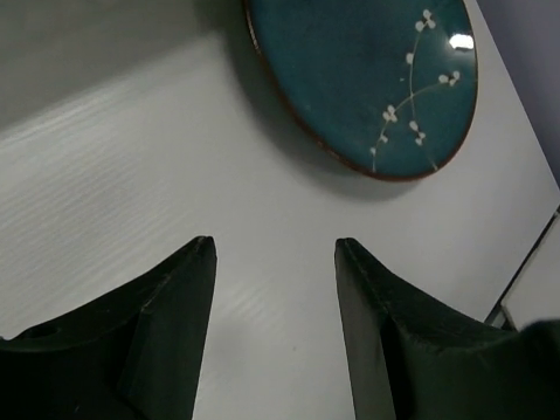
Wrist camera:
### Say the depth of the point at x=537, y=293.
41.4 cm

### So how far away from us is the point at x=551, y=274 in this picture?
43.1 cm

### Next: the point at x=119, y=376 or the point at x=12, y=222, which is closer to the camera?
the point at x=119, y=376

### Order the point at x=403, y=198 and the point at x=233, y=176 by distance to the camera: which is closest?
the point at x=233, y=176

### What distance separates the point at x=284, y=270 from the camera?
27.3 cm

### what's the real distance the point at x=403, y=198 to the point at x=551, y=274
20.6 cm

